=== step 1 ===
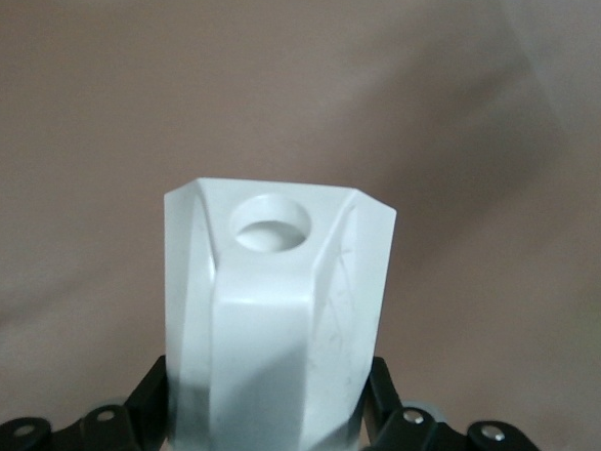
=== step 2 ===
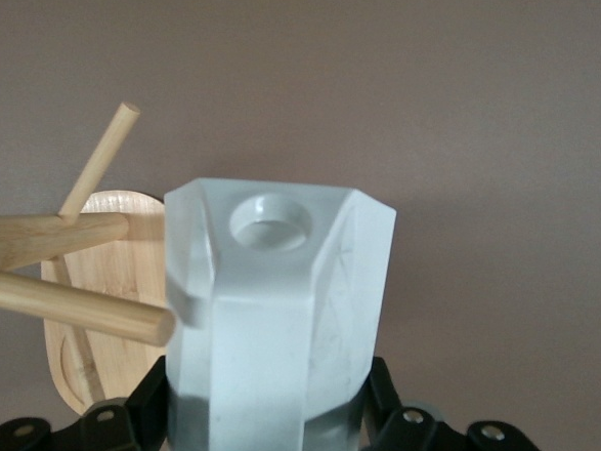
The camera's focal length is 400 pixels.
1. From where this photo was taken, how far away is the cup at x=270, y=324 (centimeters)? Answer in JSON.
{"value_cm": 9.2}
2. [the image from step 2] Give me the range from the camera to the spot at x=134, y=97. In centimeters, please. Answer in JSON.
{"value_cm": 35.4}
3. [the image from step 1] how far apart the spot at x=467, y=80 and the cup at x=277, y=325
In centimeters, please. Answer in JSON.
{"value_cm": 59.5}
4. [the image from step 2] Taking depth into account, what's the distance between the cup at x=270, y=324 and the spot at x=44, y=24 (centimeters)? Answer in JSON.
{"value_cm": 37.9}
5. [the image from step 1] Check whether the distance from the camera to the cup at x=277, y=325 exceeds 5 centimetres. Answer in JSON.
{"value": true}
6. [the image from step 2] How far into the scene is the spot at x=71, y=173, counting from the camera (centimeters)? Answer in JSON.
{"value_cm": 34.5}
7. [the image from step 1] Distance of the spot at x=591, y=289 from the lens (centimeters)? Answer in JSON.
{"value_cm": 62.7}
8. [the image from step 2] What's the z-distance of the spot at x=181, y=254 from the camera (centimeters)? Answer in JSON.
{"value_cm": 11.1}
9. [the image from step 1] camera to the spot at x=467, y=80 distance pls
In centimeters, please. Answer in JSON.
{"value_cm": 58.1}
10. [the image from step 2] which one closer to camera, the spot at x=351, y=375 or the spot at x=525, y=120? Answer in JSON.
{"value": "spot at x=351, y=375"}
